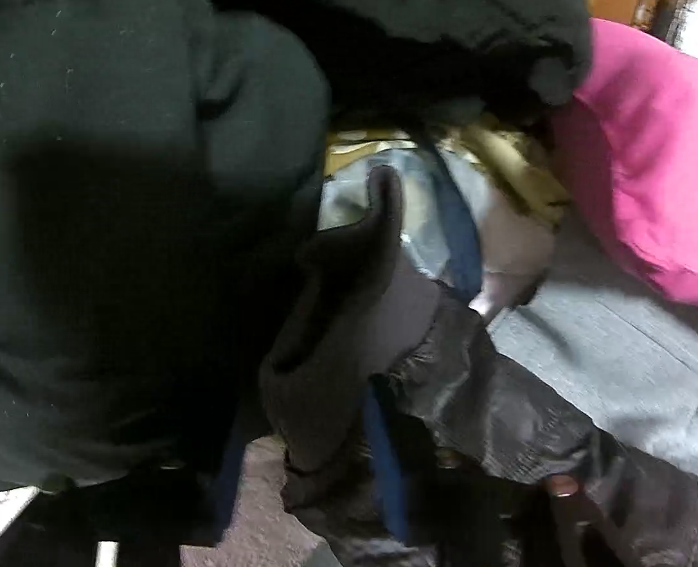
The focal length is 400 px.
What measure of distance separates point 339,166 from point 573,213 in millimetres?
144

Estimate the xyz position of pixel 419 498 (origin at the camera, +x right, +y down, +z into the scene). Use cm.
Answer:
(1.4, 4.0, 6.6)

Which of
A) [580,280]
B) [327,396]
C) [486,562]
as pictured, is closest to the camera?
[486,562]

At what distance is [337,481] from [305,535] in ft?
0.176

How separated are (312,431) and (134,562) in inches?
2.59

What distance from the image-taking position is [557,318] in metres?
0.208

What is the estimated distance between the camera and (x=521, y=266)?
21.8 cm

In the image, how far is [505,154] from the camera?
8.04 inches

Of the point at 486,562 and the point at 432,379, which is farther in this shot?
the point at 432,379

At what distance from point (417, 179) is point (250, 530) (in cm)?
17.6

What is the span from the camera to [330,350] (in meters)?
0.107

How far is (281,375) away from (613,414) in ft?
0.737

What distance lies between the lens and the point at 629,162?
148 mm

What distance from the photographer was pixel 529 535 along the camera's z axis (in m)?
0.059

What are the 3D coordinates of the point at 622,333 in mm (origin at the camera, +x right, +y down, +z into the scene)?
(167, 30, 199)

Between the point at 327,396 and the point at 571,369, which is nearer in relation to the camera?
the point at 327,396

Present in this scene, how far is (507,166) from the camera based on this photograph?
0.679ft

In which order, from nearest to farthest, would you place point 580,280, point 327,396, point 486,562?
1. point 486,562
2. point 327,396
3. point 580,280

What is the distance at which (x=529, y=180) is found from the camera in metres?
0.206

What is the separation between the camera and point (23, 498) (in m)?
0.106

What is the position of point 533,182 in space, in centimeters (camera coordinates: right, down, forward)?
(10.7, -5.6, 20.6)

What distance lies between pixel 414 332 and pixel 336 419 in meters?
0.039

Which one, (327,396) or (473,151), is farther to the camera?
(473,151)
